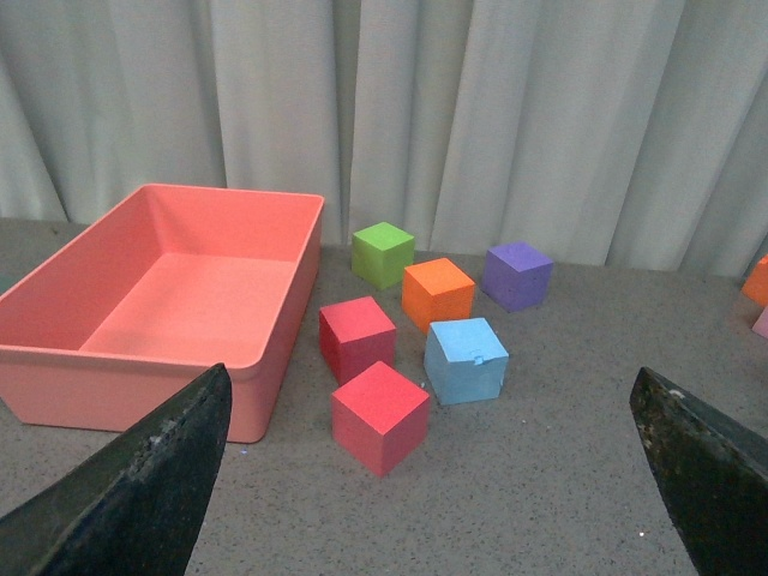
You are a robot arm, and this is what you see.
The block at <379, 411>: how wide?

Approx. 8 cm

